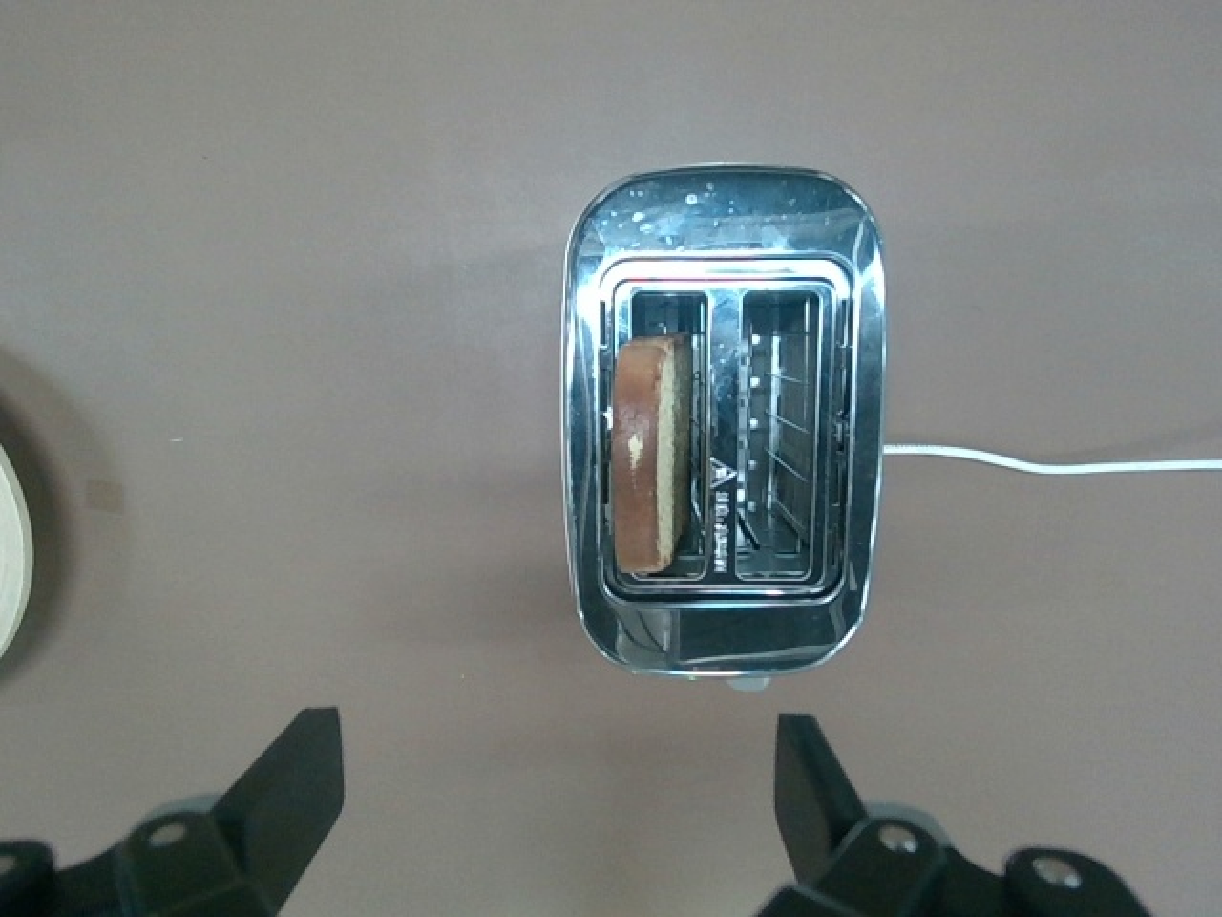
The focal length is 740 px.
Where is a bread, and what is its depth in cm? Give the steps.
Location: (648, 455)
Edge pixels: (646, 576), (653, 337)
Span in pixels = √((653 − 646)² + (576 − 337)²) = 239 px
Real span ≈ 10.5 cm
Distance = focal length × real span ÷ span in pixels = 740 × 10.5 ÷ 239 = 32.5 cm
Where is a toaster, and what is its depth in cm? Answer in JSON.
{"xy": [722, 213], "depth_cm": 33.6}
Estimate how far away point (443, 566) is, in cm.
55.7
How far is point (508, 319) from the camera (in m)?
0.53
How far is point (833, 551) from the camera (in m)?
0.37
